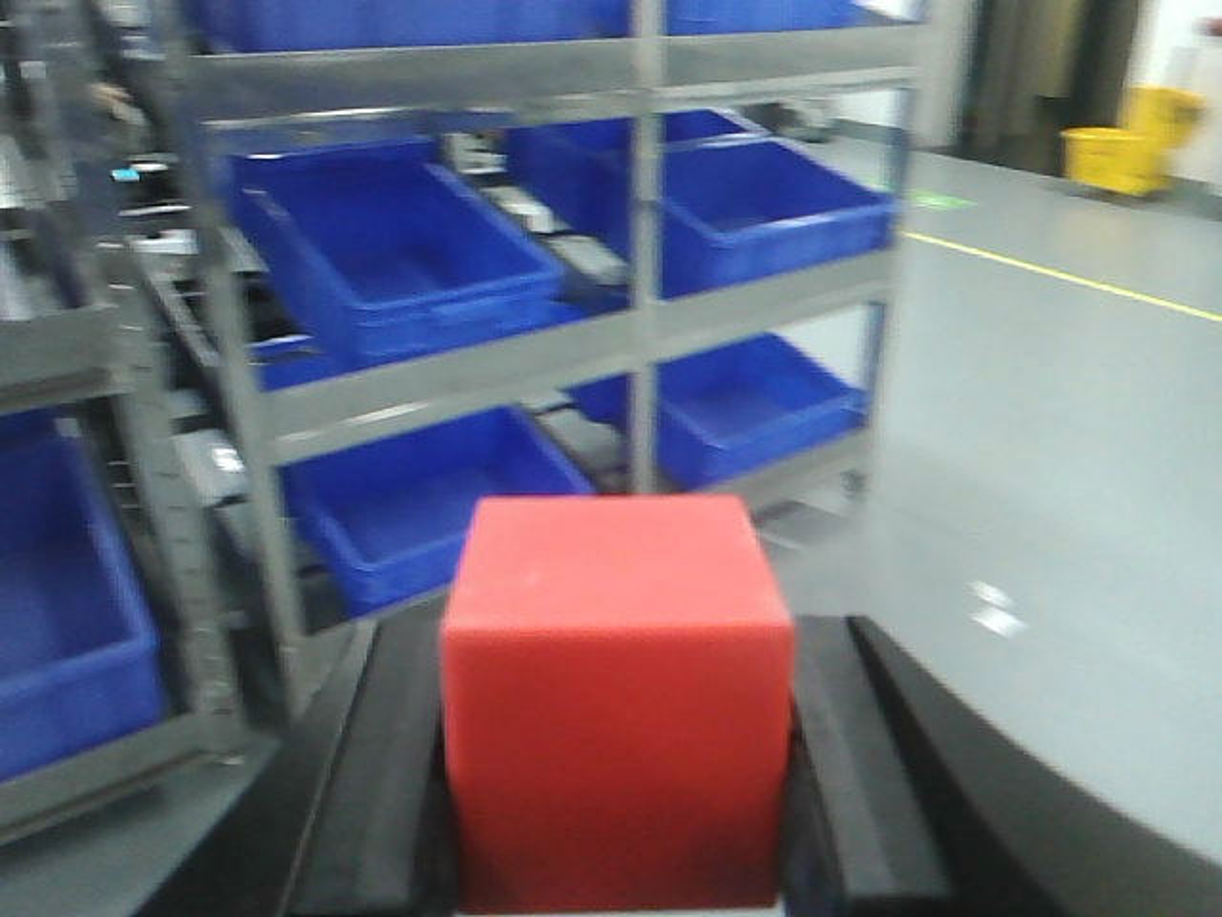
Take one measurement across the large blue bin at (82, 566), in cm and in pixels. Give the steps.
True size ≈ 40.6 cm
Edge pixels: (82, 457), (82, 749)
Size in the image = 749 - 457 = 292 px
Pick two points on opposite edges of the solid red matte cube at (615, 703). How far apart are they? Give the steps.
True size ≈ 3.2 cm
Edge pixels: (446, 706), (790, 701)
Size in the image = sqrt((790 - 446)^2 + (706 - 701)^2) = 344 px
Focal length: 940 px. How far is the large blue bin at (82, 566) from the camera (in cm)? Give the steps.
Distance from the camera = focal length * true size / size in the image = 940 * 40.6 / 292 = 130.7 cm
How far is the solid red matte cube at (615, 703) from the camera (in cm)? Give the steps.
Distance from the camera = focal length * true size / size in the image = 940 * 3.2 / 344 = 8.7 cm
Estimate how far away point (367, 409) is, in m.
1.301
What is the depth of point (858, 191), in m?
1.811
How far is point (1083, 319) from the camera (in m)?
3.131
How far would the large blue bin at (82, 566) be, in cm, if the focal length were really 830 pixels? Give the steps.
Distance from the camera = focal length * true size / size in the image = 830 * 40.6 / 292 = 115.4 cm
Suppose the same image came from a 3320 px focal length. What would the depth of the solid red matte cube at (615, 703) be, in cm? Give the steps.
Distance from the camera = focal length * true size / size in the image = 3320 * 3.2 / 344 = 30.9 cm
